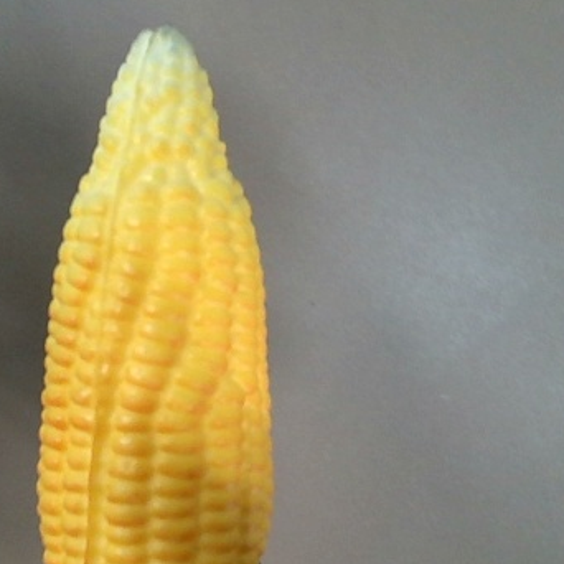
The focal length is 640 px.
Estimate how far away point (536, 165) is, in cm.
28.1
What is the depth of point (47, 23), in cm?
28.6
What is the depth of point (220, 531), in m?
0.106
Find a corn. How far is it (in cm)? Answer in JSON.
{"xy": [157, 447], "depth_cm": 10.1}
